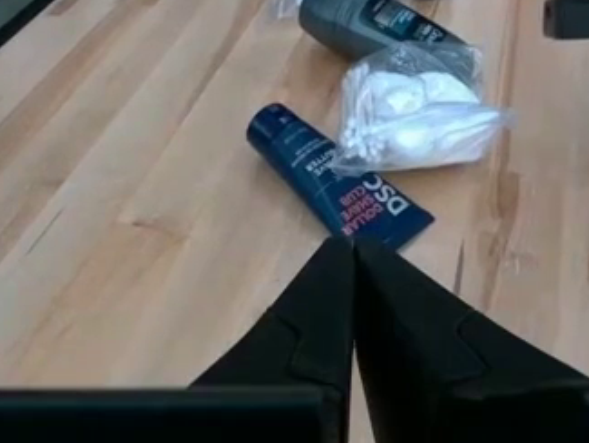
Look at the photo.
Aligning with the dark oval bottle at pixel x=363, y=19. Lateral correction? Vertical correction? Measure in millimetres. Count right and down as positive.

[24, -14]

What advance is still needed to bring the fingertips level with the dark oval bottle at pixel x=363, y=19? Measure in millimetres.

269

What is the projected distance from the fingertips to the dark blue tube at pixel x=336, y=182 along the approach direction? Measure in millimetres.

172

